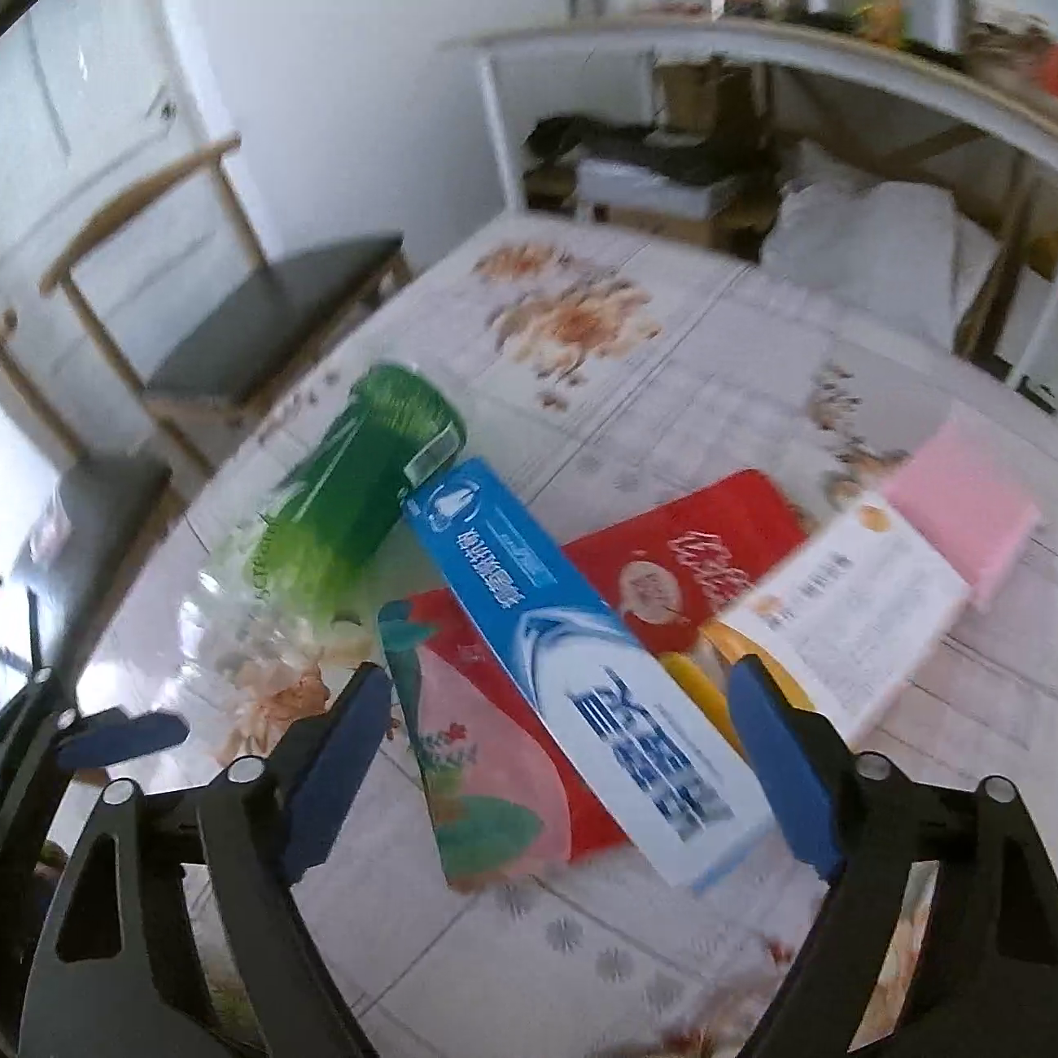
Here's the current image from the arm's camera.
* **width of the blue toothpaste box at (680,791):** 0.044 m.
* **the pink sponge at (951,490) / the blue toothpaste box at (680,791) distance:** 0.211 m.
* **deeper of the red packet at (513,810) and the blue toothpaste box at (680,791):** The red packet.
* **measured depth of the pink sponge at (951,490):** 0.205 m.
